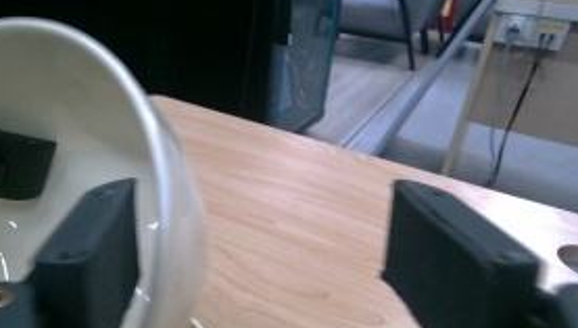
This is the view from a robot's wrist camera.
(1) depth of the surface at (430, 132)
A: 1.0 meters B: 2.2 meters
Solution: B
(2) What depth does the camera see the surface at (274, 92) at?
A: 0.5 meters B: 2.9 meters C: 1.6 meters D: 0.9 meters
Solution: C
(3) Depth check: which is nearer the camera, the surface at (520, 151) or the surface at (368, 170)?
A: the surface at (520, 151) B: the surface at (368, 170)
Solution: B
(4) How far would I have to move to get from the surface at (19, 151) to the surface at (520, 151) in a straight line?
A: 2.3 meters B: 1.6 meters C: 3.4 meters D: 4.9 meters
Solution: A
